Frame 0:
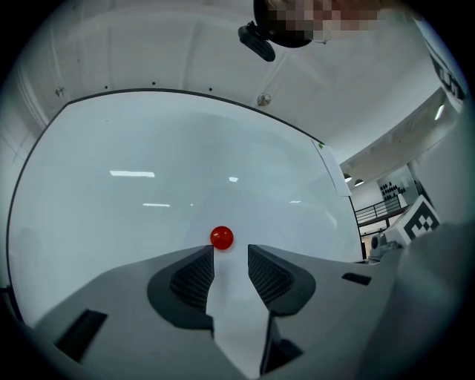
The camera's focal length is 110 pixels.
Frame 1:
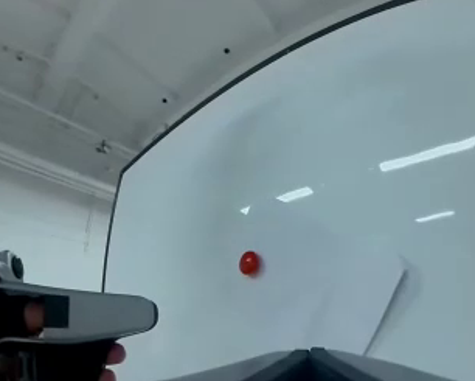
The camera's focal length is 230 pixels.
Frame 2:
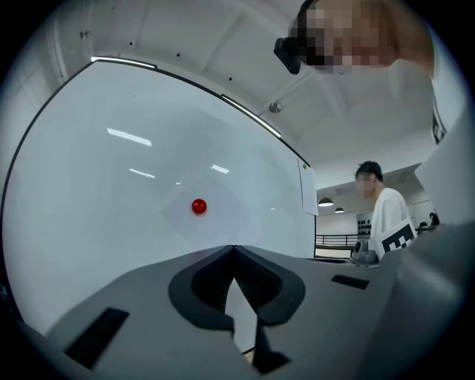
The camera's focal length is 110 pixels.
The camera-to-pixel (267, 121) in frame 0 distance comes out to 32 centimeters.
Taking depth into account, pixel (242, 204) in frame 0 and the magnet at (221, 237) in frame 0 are 6 centimeters apart.
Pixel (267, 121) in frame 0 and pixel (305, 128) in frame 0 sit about 287 centimeters from each other.
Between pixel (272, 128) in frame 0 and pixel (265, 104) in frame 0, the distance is 159 centimeters.
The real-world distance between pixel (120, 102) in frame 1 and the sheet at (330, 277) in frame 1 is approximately 352 centimeters.
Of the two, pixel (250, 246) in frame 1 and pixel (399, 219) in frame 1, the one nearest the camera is pixel (399, 219) in frame 1.
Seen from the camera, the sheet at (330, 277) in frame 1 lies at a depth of 21 centimeters.
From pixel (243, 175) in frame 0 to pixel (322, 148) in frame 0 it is 53 centimeters.
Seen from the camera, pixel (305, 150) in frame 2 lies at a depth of 265 centimeters.
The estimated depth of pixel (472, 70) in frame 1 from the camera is 17 centimeters.
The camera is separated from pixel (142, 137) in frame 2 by 17 centimeters.
